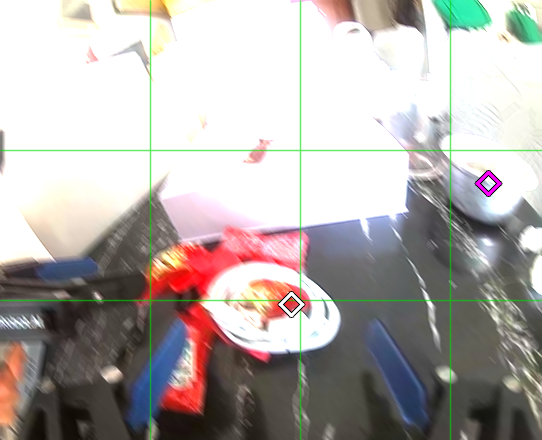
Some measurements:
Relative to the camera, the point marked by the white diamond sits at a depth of 153 millimeters.
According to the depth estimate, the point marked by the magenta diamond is 151 millimeters from the camera.
